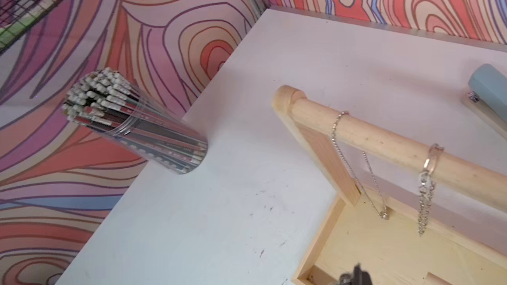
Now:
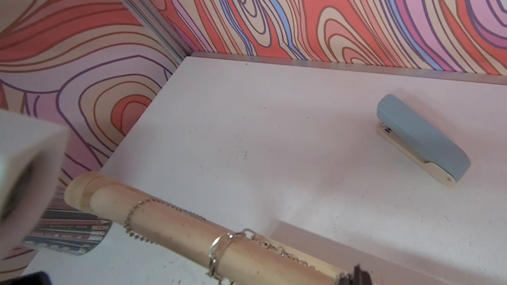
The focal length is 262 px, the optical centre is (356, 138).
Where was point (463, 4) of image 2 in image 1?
out of view
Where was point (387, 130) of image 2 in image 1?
[474, 99]
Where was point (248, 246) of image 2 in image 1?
[457, 158]
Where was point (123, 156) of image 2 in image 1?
[215, 96]
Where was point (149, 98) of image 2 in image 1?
[230, 45]
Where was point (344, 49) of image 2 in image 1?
[429, 16]
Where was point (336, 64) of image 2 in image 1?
[417, 31]
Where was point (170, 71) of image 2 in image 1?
[249, 22]
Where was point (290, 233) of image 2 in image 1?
[374, 183]
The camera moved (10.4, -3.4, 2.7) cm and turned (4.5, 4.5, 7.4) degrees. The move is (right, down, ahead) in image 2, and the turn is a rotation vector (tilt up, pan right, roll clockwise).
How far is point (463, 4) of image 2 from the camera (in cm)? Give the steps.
Match in image 1: out of view, so can't triangulate
Depth by eye: about 40.5 cm
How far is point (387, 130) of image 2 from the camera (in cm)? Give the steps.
Match in image 1: (474, 99)
Lens distortion: small
Corrected for the turn = (474, 99) rotated by (-4.5, -4.5, -7.4) degrees = (445, 108)
Disparity in x = 445 - 387 = 58 px
Pixels from centre = 445 - 356 = 89 px
Depth = (focal length * move right - pixels from centre * move ahead) / disparity = (262 * 10.4 - 89 * 2.7) / 58 = (2724.8 - 240.3) / 58 = 2484.5 / 58 = 42.8 cm
